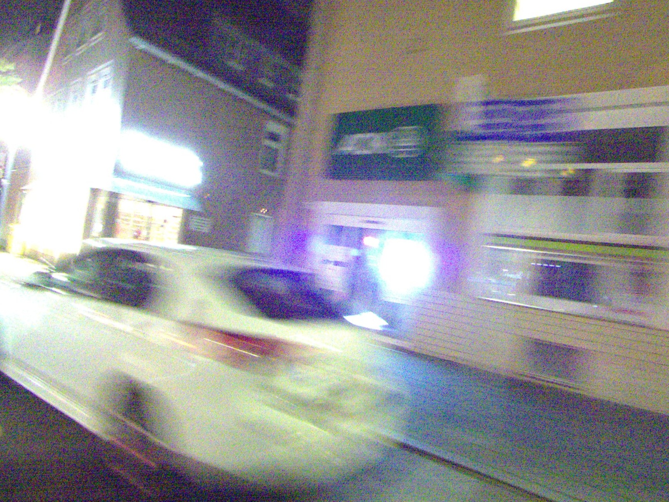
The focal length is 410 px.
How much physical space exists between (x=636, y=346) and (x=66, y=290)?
7.13 metres

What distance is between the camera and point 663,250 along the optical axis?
5.61m

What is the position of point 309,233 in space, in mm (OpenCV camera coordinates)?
(-583, -393, 9701)

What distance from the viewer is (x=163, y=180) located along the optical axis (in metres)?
13.6

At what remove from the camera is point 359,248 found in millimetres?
12406

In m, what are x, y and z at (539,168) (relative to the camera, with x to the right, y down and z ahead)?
(1.90, -0.73, 3.72)

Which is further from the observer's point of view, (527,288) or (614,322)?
(527,288)

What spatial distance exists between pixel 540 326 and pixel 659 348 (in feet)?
5.22

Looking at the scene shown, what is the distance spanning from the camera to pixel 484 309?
712 cm

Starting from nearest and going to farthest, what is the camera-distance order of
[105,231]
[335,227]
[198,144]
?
1. [335,227]
2. [105,231]
3. [198,144]

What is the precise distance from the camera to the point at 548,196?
6.86m

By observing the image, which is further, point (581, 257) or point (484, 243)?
point (484, 243)

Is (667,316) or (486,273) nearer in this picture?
(667,316)

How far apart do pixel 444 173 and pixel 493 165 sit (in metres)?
2.66

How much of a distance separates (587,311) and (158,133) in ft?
41.6

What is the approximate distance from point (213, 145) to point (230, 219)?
8.42ft

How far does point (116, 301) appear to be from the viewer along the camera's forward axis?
147 inches

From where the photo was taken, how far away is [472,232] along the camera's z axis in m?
7.42

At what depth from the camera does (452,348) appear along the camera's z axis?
7.34m

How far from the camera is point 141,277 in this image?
3528mm

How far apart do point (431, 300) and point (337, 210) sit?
2.98m

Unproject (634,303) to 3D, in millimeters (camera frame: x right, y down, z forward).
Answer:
(4547, 759, 5954)

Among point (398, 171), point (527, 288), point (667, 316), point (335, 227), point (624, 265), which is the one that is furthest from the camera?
point (335, 227)
